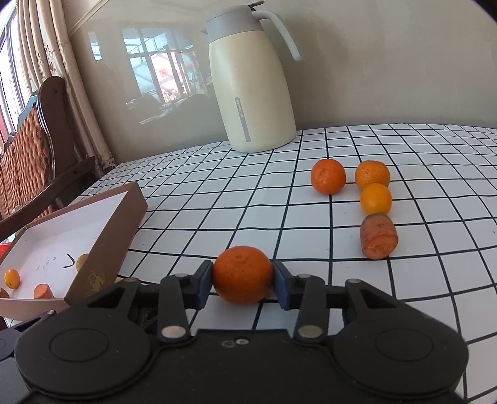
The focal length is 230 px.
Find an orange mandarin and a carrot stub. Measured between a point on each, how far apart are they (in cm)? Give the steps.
Orange mandarin: at (242, 273), depth ≈ 12.0 cm
Carrot stub: at (378, 237), depth ≈ 14.1 cm
Offset across the image ≈ 9.5 cm
Depth offset = 14.1 − 12.0 = 2.1 cm
Distance = √(offset across the image² + depth offset²) = √(9.5² + 2.1²) = 9.7 cm
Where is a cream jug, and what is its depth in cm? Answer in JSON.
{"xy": [252, 84], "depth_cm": 33.3}
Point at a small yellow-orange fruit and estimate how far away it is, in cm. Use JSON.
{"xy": [376, 199], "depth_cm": 17.6}
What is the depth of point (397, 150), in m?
0.28
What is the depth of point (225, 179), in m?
0.34
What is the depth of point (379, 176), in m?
0.20
